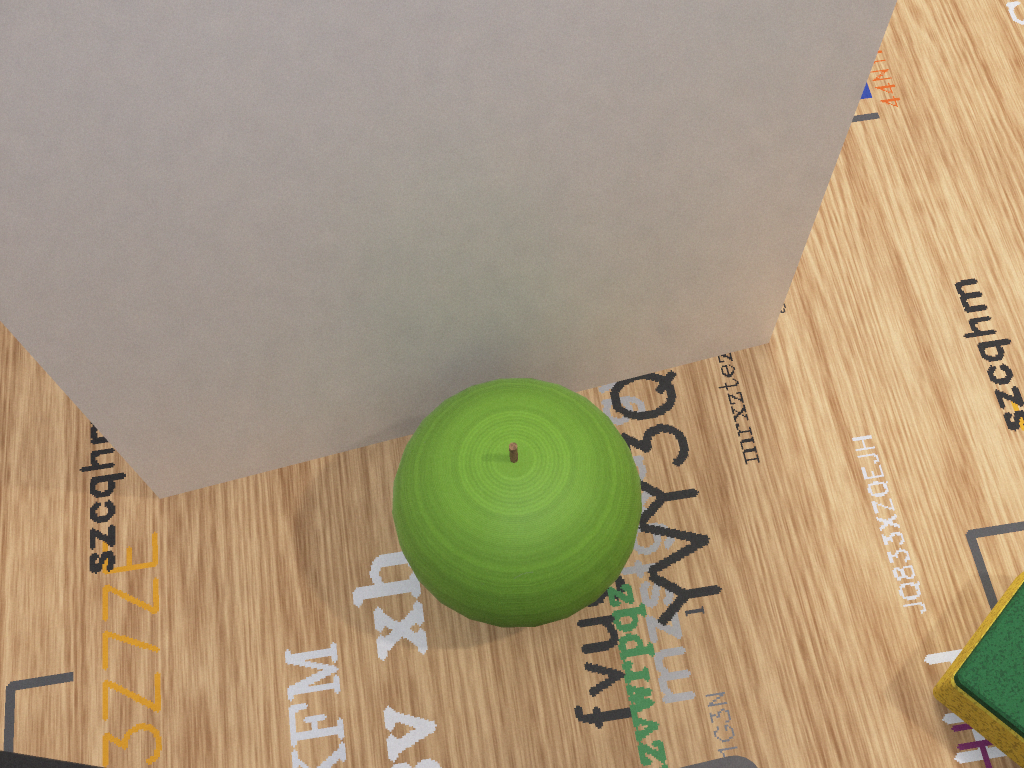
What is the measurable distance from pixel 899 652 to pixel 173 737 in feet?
0.819

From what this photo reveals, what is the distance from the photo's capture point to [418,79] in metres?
0.263

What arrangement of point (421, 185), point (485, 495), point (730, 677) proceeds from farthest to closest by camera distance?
1. point (730, 677)
2. point (485, 495)
3. point (421, 185)

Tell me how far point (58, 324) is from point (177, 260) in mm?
41

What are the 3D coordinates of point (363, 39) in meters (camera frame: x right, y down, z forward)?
(-0.032, -0.074, 0.247)

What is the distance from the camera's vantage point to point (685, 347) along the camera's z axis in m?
0.431

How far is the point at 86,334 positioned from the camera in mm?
319

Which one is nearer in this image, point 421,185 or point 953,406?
point 421,185

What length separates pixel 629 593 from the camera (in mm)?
407

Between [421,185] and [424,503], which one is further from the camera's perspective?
[424,503]

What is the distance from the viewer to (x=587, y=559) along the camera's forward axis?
350mm

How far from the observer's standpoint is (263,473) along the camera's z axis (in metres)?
0.430

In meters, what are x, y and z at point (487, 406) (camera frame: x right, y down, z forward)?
(-0.008, 0.007, 0.361)

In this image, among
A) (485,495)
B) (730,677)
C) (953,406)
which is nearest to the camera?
(485,495)

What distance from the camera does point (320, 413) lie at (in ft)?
1.311

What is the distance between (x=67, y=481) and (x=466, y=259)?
0.195 metres

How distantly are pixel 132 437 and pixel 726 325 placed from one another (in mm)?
213

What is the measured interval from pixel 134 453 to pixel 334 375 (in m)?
0.075

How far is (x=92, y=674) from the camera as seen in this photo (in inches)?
15.73

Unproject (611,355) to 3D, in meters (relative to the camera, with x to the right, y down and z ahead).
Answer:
(0.036, -0.010, 0.420)

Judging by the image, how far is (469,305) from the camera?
0.361m

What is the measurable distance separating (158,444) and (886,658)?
25.9 centimetres
